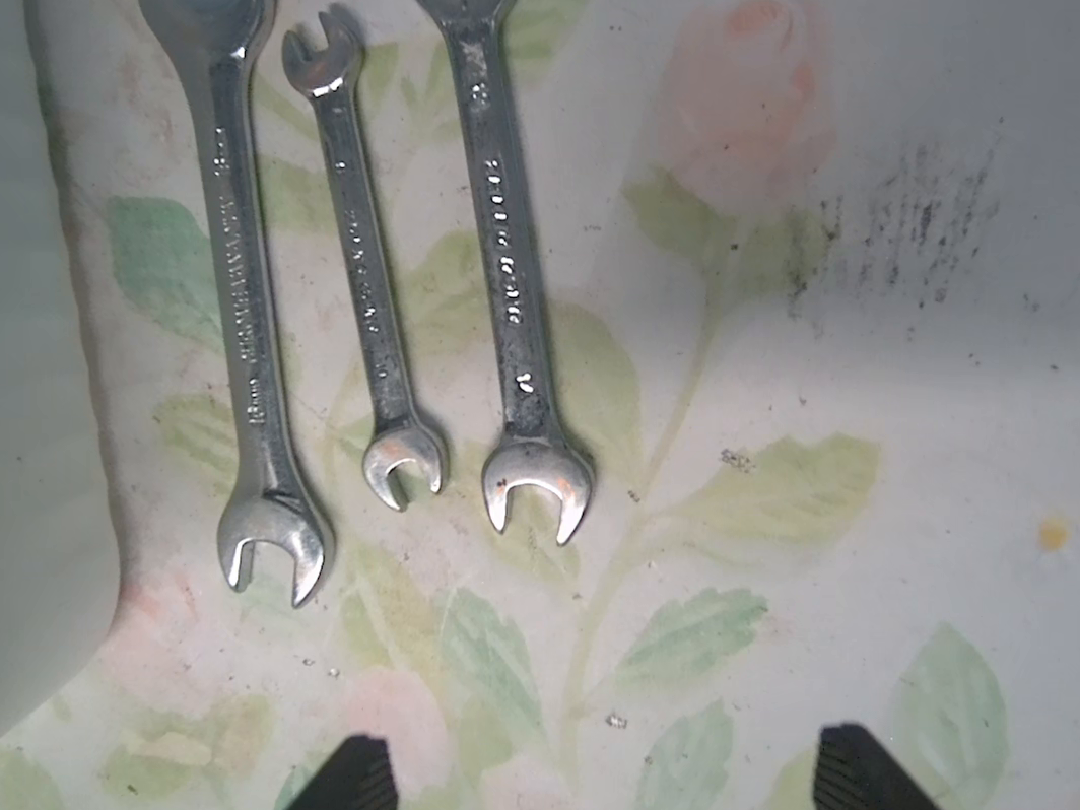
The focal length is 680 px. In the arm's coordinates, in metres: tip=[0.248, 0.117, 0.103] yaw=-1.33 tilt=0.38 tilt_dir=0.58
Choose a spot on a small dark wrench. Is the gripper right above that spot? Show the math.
Small dark wrench: at (323, 72)
Spot straight below the gripper: (628, 520)
Offset right in the picture ≈ -0.082 m
Offset up in the picture ≈ 0.111 m
Picture right, in the arm's axes = (cos(yaw), sin(yaw)) = (cos(-1.33), sin(-1.33)) = (0.238, -0.971)
Picture up, in the arm's axes = (-sin(yaw), cos(yaw)) = (0.971, 0.238)
Move = offset right * picture right + offset up * picture up = -0.082 * (0.238, -0.971) + 0.111 * (0.971, 0.238) = (0.088, 0.106) m
New position = tip + move = (0.248, 0.117) + (0.088, 0.106) = (0.336, 0.223) m
Length of the move = sqrt(0.088^2 + 0.106^2) = 0.138 m
Lined up (within 0.02 m)? 0.138 >= 0.02, so no
